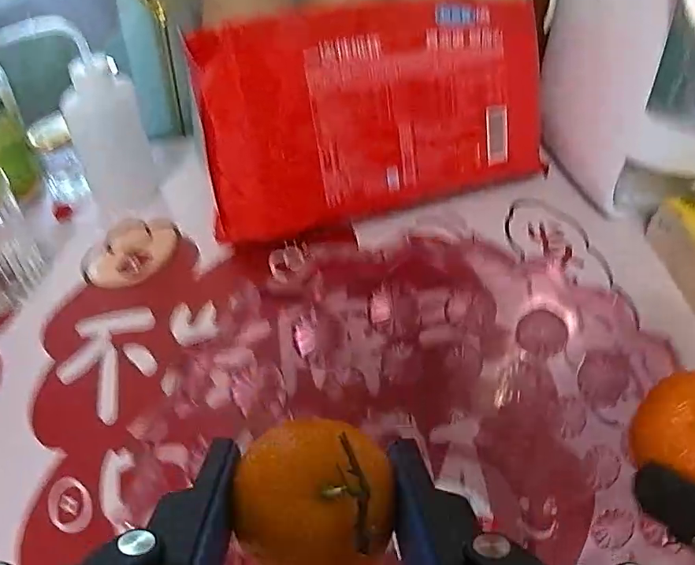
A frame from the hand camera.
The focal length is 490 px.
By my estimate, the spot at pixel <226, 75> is 10.4 inches from the camera.
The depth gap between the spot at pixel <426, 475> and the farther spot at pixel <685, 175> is 9.1 inches.
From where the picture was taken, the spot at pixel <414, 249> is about 9.9 inches away.
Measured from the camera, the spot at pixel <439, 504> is 3.4 inches away.
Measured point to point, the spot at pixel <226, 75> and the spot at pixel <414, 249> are 5.9 inches apart.
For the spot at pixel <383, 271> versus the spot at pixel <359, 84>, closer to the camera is the spot at pixel <383, 271>.
